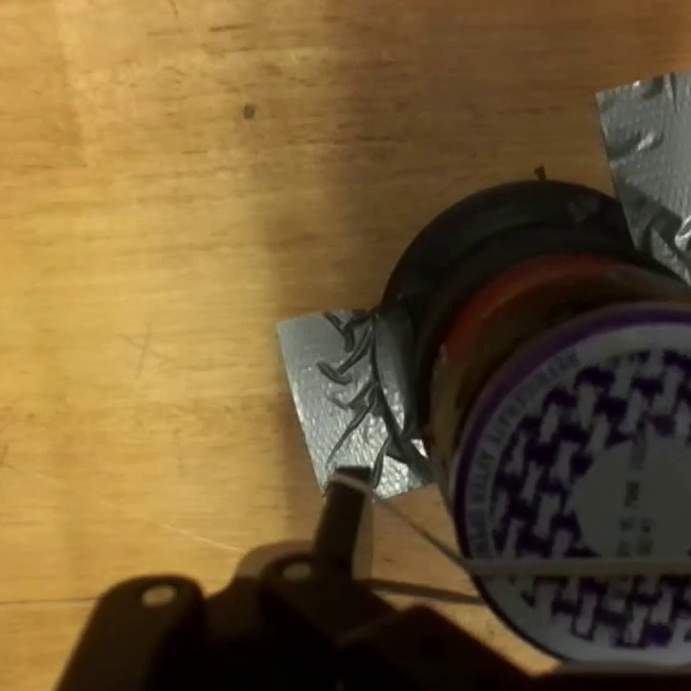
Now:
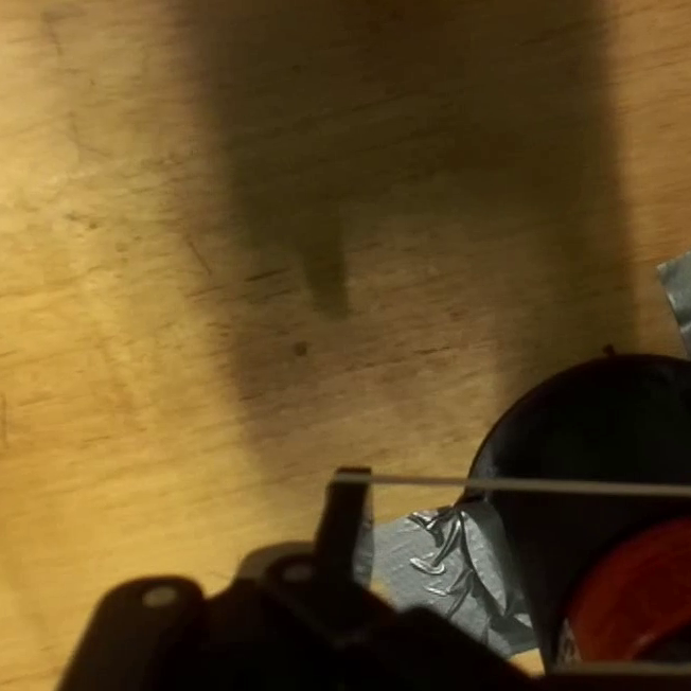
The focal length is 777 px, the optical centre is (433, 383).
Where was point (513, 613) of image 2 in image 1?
[410, 436]
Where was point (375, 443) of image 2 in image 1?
[304, 226]
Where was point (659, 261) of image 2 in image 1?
[598, 89]
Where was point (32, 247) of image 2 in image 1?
out of view
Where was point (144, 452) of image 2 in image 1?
[80, 189]
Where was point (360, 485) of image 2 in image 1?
on the gripper
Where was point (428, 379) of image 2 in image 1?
[364, 169]
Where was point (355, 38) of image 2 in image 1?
out of view
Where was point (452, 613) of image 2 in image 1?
[350, 430]
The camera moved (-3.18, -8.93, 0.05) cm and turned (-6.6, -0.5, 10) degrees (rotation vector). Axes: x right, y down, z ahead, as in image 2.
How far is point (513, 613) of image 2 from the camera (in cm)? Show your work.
In image 1: (410, 436)
Lens distortion: small
Without the rotation = (410, 436) rotated by (6.6, 0.5, -10) degrees = (419, 349)
Disparity in y = 349 − 613 = -264 px
Pixels from centre = 349 − 383 = -34 px
Depth = (focal length × move down − pixels from centre × move ahead) ÷ disparity = (777 × (-8.93) − (-34) × 0.05) ÷ (-264) = (-6938.61 − (-1.7)) ÷ (-264) = -6936.91 ÷ (-264) = 26.3 cm
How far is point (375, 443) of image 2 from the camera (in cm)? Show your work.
In image 1: (304, 226)
Lens distortion: small
Without the rotation = (304, 226) rotated by (6.6, 0.5, -10) degrees = (273, 156)
Disparity in y = 156 − 443 = -287 px
Pixels from centre = 156 − 383 = -227 px
Depth = (focal length × move down − pixels from centre × move ahead) ÷ disparity = (777 × (-8.93) − (-227) × 0.05) ÷ (-287) = (-6938.61 − (-11.35)) ÷ (-287) = -6927.26 ÷ (-287) = 24.1 cm
